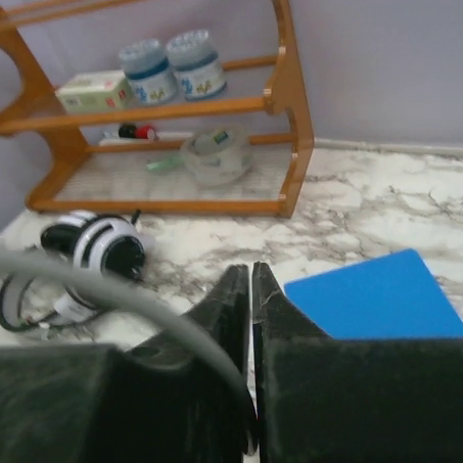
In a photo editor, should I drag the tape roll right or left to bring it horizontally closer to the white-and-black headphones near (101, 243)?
left

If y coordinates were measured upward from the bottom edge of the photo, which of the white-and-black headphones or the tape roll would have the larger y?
the tape roll

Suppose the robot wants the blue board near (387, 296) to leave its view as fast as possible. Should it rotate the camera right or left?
left

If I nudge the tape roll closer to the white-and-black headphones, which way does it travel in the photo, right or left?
left

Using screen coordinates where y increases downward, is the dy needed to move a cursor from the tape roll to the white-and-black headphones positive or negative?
positive

